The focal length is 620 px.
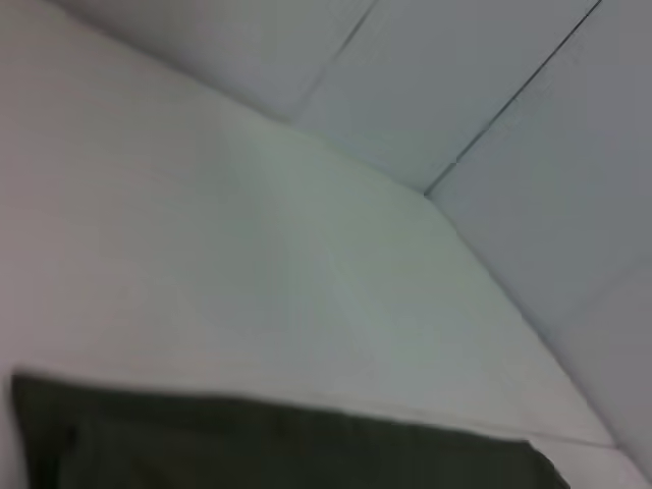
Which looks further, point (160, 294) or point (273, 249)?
point (273, 249)

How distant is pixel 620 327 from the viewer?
35.23 inches

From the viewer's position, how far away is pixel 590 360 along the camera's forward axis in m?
0.913

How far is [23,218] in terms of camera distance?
0.407 metres

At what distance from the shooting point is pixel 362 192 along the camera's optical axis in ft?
3.089

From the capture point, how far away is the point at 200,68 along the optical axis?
85.0 cm

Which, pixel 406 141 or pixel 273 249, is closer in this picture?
pixel 273 249

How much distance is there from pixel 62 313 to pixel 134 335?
0.045 meters

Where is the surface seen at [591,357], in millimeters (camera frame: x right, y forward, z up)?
(396, 913, -160)

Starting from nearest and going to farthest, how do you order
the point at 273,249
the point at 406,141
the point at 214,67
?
the point at 273,249 < the point at 214,67 < the point at 406,141

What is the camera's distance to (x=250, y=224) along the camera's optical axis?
0.612m

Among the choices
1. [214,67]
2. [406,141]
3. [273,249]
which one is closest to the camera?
[273,249]

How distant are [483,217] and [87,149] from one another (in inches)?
29.64

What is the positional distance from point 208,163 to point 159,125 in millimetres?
63

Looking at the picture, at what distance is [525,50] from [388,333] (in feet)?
2.126

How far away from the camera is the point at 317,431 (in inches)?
17.14

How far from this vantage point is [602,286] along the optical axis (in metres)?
0.927

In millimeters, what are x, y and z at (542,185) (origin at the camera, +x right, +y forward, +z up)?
(370, 1037, 103)

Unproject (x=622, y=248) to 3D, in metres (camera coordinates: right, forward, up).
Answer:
(0.446, 0.921, 0.000)

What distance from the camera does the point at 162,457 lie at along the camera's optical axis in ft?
1.091

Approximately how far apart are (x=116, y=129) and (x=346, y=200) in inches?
14.32

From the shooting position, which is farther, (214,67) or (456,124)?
(456,124)

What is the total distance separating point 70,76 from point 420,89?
0.581 meters
